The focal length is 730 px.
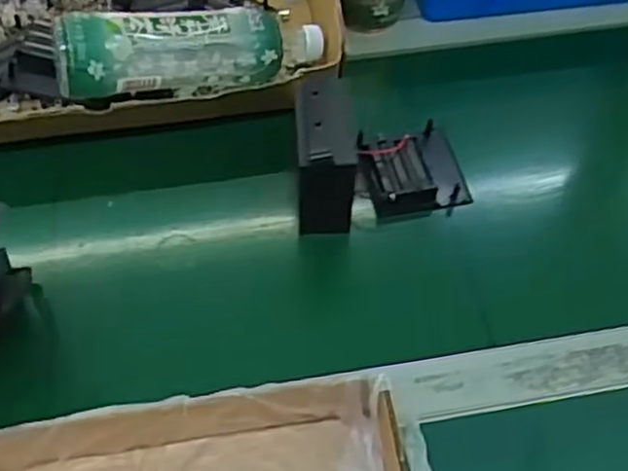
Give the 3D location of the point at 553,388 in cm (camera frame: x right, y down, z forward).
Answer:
(15.6, 10.0, 48.0)

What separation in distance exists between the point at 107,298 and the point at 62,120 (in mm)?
143

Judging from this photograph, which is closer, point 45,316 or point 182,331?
point 45,316

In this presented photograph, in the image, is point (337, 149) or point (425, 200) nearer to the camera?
point (337, 149)

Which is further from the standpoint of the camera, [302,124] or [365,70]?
[365,70]

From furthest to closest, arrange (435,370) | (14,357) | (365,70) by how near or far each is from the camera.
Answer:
1. (365,70)
2. (14,357)
3. (435,370)

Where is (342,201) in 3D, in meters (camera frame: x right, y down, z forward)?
(0.021, -0.025, 0.538)

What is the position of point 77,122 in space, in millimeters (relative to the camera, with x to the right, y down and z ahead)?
(-185, -89, 565)

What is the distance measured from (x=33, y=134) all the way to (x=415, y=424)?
0.364m

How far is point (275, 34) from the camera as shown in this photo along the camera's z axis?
1.951 ft

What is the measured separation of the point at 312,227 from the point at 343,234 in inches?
0.99

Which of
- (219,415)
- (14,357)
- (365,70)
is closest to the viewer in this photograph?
(219,415)

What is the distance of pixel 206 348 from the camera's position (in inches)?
24.67

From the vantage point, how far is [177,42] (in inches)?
22.38

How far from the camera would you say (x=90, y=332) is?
0.580m

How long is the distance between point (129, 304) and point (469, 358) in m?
0.267

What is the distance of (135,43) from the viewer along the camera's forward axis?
1.820 ft

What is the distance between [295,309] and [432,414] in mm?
192

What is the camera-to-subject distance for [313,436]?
1.488 feet

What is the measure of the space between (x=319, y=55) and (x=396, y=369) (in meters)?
0.290

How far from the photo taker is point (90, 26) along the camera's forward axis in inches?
21.32

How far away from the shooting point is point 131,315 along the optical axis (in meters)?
0.584

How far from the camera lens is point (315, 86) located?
52.1cm
